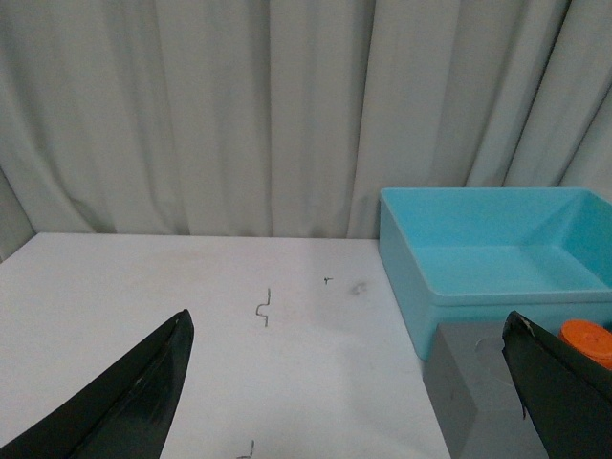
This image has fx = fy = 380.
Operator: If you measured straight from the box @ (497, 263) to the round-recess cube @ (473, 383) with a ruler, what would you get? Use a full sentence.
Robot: The round-recess cube @ (473, 383) lies at a distance from the box @ (497, 263) of about 32.3 cm.
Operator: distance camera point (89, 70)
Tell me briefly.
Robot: From the lens, point (89, 70) is about 45.8 cm away.
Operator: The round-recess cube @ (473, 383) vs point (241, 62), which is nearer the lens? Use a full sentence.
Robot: Of the round-recess cube @ (473, 383) and point (241, 62), the one in front from the camera's view is the round-recess cube @ (473, 383).
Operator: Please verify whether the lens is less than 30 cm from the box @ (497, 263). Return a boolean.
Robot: False
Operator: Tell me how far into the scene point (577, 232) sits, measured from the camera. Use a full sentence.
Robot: The distance from the camera to point (577, 232) comes out to 57.4 cm.
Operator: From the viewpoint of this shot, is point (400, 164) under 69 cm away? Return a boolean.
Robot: True
